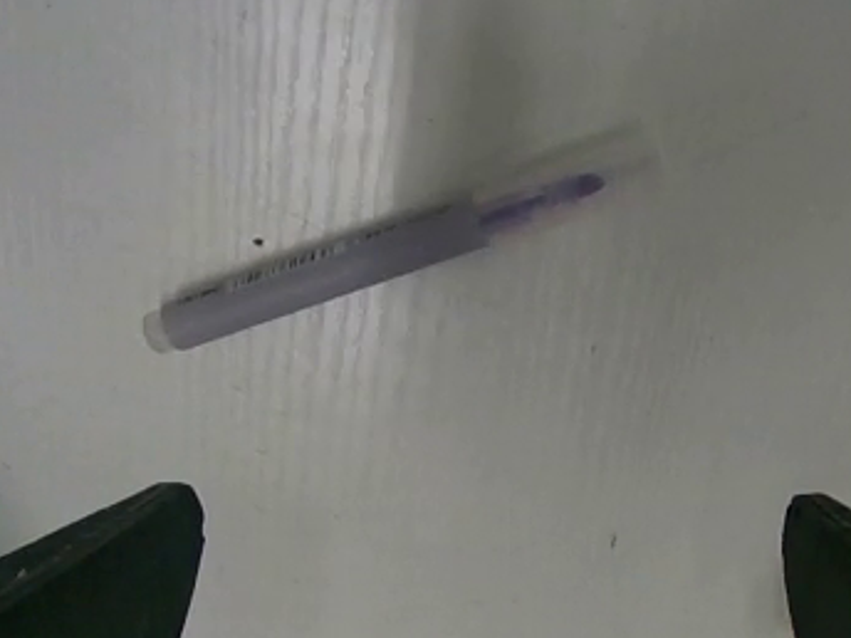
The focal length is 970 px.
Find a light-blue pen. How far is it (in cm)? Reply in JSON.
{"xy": [379, 250], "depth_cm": 21.1}
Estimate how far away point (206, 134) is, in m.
0.202
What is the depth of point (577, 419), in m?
0.227
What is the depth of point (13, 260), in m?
0.218
